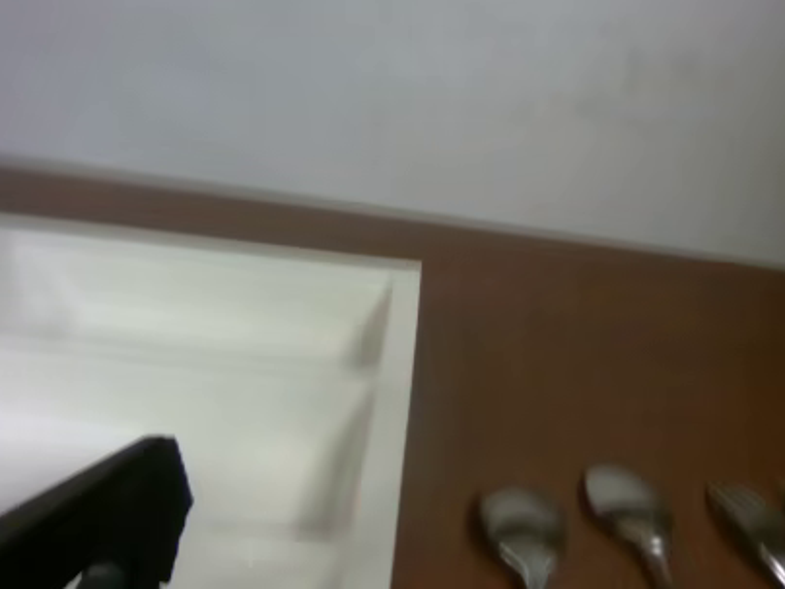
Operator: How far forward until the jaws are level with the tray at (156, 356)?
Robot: About 192 mm, forward only.
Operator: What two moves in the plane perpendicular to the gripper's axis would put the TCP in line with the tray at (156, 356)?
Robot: You'd move 166 mm to the left and 117 mm down.
